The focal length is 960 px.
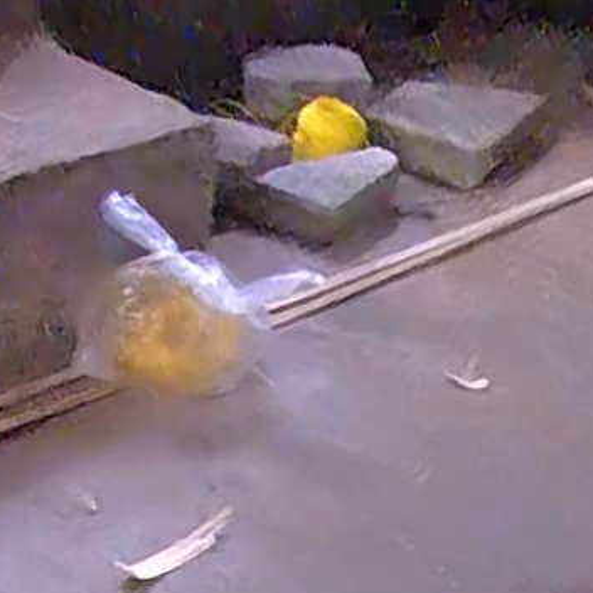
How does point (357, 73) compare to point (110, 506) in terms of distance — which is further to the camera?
point (357, 73)

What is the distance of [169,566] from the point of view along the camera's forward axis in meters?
0.714

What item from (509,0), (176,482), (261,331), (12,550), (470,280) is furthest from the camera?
(509,0)

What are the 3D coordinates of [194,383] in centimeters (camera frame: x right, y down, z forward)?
(-9.5, 8.1, 88.3)

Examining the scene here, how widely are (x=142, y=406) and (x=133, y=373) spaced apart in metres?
0.032

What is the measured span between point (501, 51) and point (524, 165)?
0.171 metres

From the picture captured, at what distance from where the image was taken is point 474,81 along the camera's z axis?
1402mm

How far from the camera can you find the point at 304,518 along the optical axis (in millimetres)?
767

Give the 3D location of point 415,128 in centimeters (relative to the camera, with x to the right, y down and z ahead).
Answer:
(16.3, -23.1, 139.0)

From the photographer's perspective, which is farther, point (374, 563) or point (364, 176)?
point (364, 176)

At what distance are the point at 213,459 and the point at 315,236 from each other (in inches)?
16.89

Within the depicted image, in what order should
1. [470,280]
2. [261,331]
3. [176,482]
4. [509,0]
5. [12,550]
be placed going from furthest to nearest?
[509,0], [470,280], [261,331], [176,482], [12,550]

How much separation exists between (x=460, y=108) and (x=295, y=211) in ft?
1.298

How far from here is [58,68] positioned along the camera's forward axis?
2.830ft

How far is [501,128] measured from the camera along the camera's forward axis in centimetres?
144.6

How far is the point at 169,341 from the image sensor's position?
33.89 inches

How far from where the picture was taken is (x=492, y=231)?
124.7cm

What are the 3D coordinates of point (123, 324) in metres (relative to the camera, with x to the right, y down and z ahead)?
(-0.154, 0.025, 0.847)

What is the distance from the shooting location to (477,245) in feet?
3.987

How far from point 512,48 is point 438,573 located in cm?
88.8

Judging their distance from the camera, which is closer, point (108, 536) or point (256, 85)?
point (108, 536)

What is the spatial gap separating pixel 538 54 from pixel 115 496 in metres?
0.945

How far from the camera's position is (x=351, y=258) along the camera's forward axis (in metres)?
1.215
